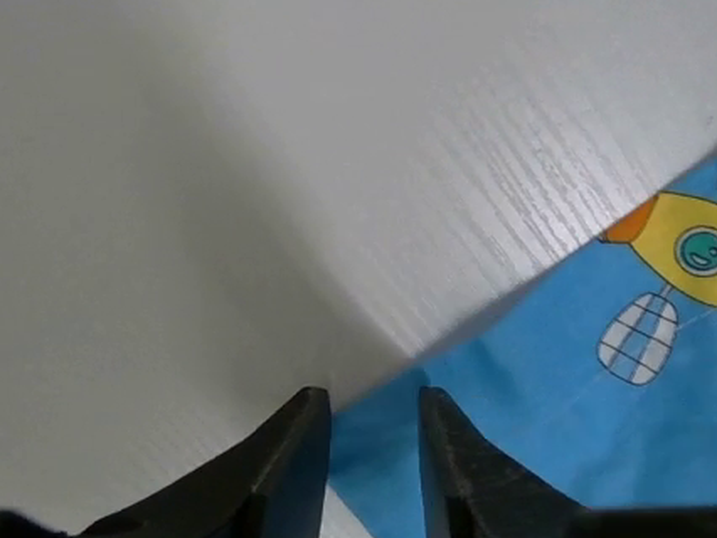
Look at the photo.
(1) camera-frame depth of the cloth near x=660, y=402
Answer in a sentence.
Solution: I'd estimate 14.7 centimeters.
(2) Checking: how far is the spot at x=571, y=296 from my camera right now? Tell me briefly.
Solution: Looks like 14.5 centimeters.
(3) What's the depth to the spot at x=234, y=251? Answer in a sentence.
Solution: The depth is 14.3 centimeters.
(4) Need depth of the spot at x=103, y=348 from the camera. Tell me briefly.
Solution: Somewhere near 14.5 centimeters.
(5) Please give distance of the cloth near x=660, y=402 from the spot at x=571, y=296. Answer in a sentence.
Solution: I get 3.4 centimeters.
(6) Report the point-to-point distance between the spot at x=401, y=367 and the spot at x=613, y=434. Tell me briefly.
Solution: Approximately 5.4 centimeters.
